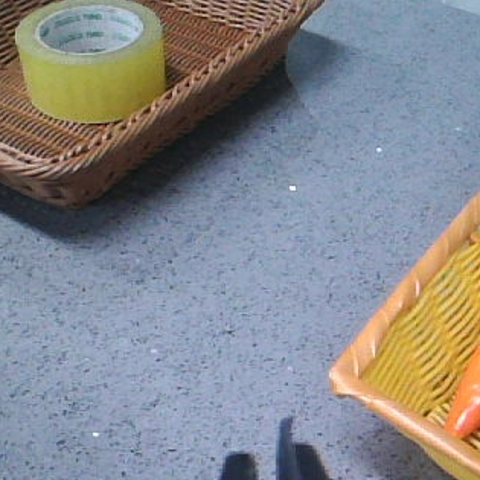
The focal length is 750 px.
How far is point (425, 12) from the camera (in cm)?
74.6
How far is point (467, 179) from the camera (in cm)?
55.7
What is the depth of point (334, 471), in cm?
38.2
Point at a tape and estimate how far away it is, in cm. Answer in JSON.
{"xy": [108, 69], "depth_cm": 54.8}
